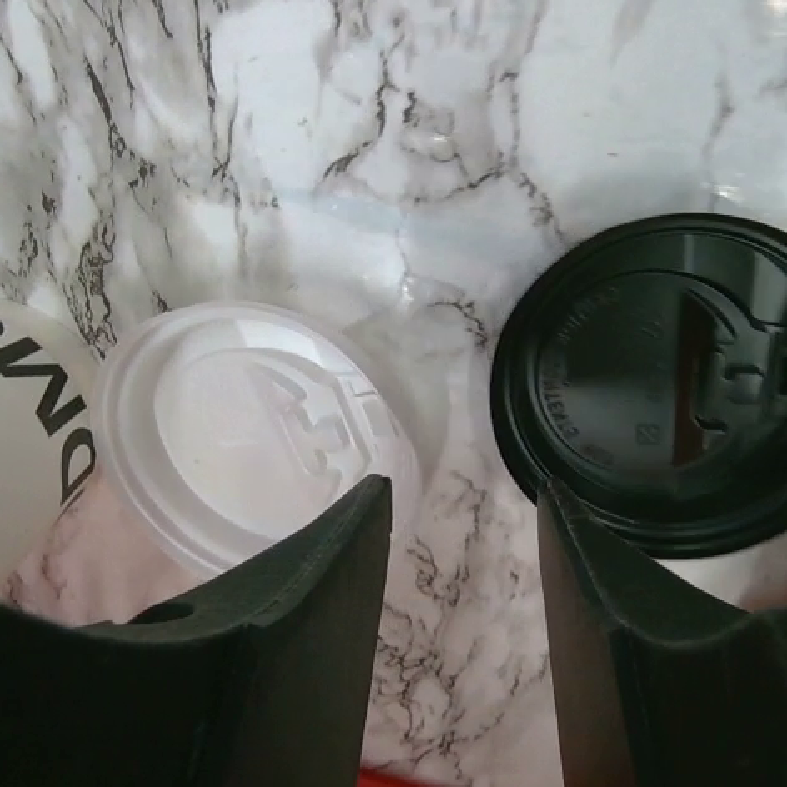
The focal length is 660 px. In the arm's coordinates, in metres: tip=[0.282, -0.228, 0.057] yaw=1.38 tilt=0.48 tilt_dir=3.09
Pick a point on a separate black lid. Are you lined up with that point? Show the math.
Separate black lid: at (689, 367)
Going straight down, the gripper lands at: (479, 418)
Offset right in the picture ≈ 0.055 m
Offset up in the picture ≈ 0.019 m
Picture right, in the arm's axes = (cos(yaw), sin(yaw)) = (cos(1.38), sin(1.38)) = (0.190, 0.982)
Picture up, in the arm's axes = (-sin(yaw), cos(yaw)) = (-0.982, 0.190)
Move = offset right * picture right + offset up * picture up = 0.055 * (0.190, 0.982) + 0.019 * (-0.982, 0.190) = (-0.008, 0.058) m
Target = tip + move = (0.282, -0.228) + (-0.008, 0.058) = (0.274, -0.170) m
Length of the move = sqrt((-0.008)^2 + 0.058^2) = 0.059 m
Lined up (within 0.02 m)? 0.059 >= 0.02, so no
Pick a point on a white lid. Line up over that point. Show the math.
White lid: at (237, 416)
Going straight down, the gripper lands at: (479, 418)
Offset right in the picture ≈ -0.071 m
Offset up in the picture ≈ -0.001 m
Picture right, in the arm's axes = (cos(yaw), sin(yaw)) = (cos(1.38), sin(1.38)) = (0.190, 0.982)
Picture up, in the arm's axes = (-sin(yaw), cos(yaw)) = (-0.982, 0.190)
Move = offset right * picture right + offset up * picture up = -0.071 * (0.190, 0.982) + (-0.001) * (-0.982, 0.190) = (-0.013, -0.070) m
Target = tip + move = (0.282, -0.228) + (-0.013, -0.070) = (0.269, -0.298) m
Length of the move = sqrt((-0.013)^2 + (-0.070)^2) = 0.071 m
Lined up before moving (within 0.02 m)? 0.071 >= 0.02, so no
